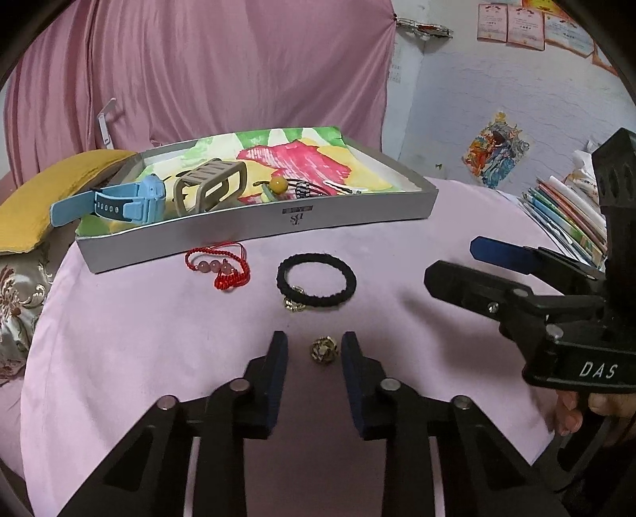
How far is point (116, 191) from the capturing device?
0.157 m

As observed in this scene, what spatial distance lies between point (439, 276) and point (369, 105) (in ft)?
4.647

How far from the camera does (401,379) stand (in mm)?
118

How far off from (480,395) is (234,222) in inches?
7.89

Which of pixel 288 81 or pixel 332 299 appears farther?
pixel 288 81

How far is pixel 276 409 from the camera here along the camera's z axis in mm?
75

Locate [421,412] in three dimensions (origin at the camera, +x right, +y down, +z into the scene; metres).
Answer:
(0.033, 0.041, 0.061)

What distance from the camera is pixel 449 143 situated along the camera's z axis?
1001mm

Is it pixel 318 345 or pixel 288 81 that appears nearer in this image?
pixel 318 345

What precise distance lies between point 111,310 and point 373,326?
173 millimetres

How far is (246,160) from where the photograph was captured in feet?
1.023

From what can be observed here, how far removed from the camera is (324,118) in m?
1.111

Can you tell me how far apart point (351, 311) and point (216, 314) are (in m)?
0.081

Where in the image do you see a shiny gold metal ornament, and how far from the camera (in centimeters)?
[324, 349], 12.3 centimeters

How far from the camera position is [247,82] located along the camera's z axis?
2.838 ft

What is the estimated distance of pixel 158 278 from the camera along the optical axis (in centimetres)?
14.6

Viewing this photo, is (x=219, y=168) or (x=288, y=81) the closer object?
(x=219, y=168)

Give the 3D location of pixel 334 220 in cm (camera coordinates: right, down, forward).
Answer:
(1.7, -4.8, 20.2)
